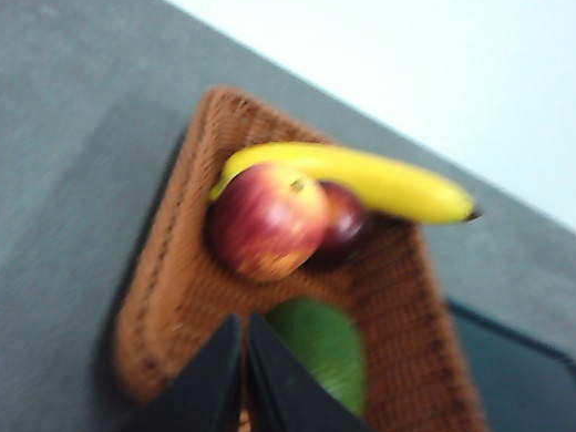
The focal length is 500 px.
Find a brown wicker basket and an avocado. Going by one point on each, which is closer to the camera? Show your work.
Brown wicker basket: at (155, 308), depth ~ 20.8 cm
Avocado: at (324, 350), depth ~ 24.4 cm
Compare the depths: 20.8 < 24.4
Closer to the camera: brown wicker basket
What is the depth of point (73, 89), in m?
0.407
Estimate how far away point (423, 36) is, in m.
0.681
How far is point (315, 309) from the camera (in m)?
0.264
